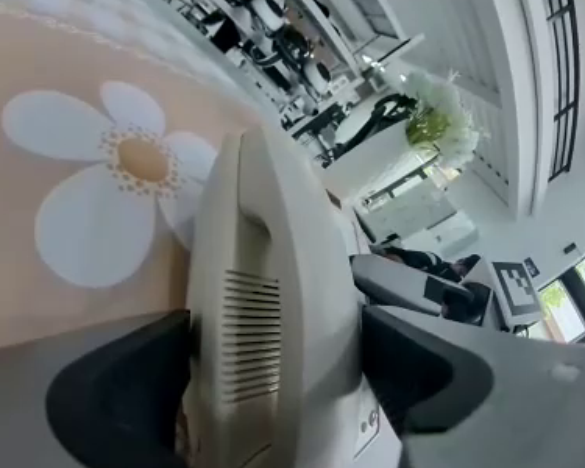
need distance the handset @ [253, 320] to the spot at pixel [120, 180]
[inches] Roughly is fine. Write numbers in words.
Five inches.
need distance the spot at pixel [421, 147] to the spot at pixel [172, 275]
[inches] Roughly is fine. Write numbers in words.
Thirteen inches.
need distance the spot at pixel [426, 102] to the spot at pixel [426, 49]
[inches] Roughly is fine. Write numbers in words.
One hundred fifty-three inches.
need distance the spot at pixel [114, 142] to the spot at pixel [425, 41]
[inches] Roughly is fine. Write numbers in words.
One hundred sixty inches.
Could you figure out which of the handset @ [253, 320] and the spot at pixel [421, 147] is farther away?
The spot at pixel [421, 147].
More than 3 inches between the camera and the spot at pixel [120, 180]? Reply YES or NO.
YES.
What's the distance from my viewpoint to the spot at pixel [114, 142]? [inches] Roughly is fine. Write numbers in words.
Five inches.
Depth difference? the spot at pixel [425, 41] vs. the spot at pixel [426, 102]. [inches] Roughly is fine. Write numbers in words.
Eighty-six inches.
